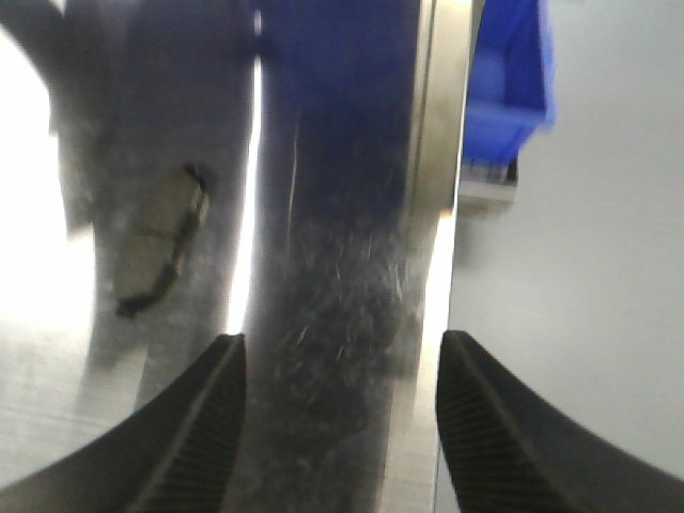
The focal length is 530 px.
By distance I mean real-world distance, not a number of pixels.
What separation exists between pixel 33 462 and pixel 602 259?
103.2 centimetres

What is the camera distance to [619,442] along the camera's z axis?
921 millimetres

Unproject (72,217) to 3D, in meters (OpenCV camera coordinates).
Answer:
(-0.184, -0.015, 0.365)

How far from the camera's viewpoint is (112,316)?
33.3 centimetres

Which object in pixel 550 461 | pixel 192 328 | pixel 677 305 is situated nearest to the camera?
pixel 550 461

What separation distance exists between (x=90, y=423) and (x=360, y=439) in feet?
0.511

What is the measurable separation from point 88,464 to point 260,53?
39.1 centimetres

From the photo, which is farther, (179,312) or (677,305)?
(677,305)

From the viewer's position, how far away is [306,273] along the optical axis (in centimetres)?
33.4

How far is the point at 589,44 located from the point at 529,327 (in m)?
0.753

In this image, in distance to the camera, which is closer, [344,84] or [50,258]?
[50,258]

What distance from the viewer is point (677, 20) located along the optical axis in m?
1.334

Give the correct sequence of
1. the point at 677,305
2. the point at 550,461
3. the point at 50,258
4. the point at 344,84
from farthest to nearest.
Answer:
the point at 677,305 → the point at 344,84 → the point at 50,258 → the point at 550,461

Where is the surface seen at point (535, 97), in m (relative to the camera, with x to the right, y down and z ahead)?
(0.325, -0.237, 0.884)

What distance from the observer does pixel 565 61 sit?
1278mm

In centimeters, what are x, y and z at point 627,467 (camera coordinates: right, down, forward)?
(3.7, 2.9, 6.9)

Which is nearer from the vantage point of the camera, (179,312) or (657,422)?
(179,312)

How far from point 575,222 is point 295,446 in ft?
3.161

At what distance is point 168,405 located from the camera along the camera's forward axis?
87 millimetres

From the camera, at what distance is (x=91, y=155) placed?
386 mm

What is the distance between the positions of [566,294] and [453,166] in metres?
0.782

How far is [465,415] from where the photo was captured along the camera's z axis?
3.83 inches

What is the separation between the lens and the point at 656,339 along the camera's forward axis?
3.245 feet
